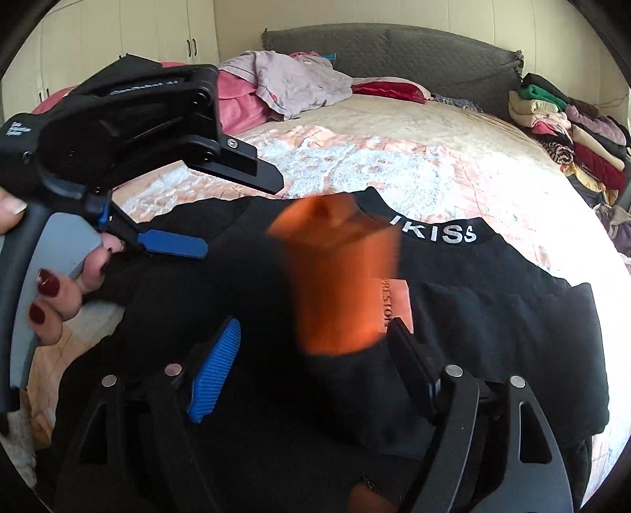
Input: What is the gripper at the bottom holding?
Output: It doesn't appear to be gripping anything, though its open jaws are over black fabric and may be touching it.
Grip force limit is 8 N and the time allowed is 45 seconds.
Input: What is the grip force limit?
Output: 8 N
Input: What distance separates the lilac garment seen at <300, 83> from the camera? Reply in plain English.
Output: As far as I can tell, the lilac garment seen at <300, 83> is 73.3 cm from the camera.
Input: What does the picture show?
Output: A wide-angle view of a black garment on a bed, with gripper jaws over it, a hand holding another gripper at the left, a blurry orange object, and piles of clothes behind.
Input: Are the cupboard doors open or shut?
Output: Shut
